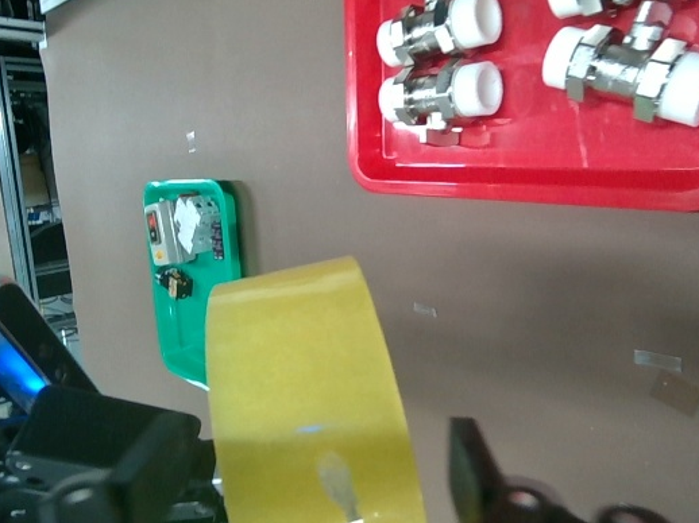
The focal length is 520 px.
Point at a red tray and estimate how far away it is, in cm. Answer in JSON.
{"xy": [548, 148], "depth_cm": 40.0}
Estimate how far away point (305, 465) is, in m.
0.16
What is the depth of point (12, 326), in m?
0.37
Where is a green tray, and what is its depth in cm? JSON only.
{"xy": [180, 317], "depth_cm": 86.9}
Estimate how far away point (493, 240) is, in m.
0.45
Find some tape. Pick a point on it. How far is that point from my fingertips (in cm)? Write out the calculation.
Where the fingertips would meet: at (321, 434), depth ~ 16.4 cm
Tape: at (308, 421), depth ~ 16.0 cm
Forward = object depth - fingertip depth = 16.0 - 16.4 = -0.4 cm
Right of the fingertips ~ -0.4 cm
Down from the fingertips ~ -0.5 cm
Distance = sqrt(forward**2 + right**2 + down**2) = sqrt((-0.4)**2 + (-0.4)**2 + (-0.5)**2) = 0.8 cm
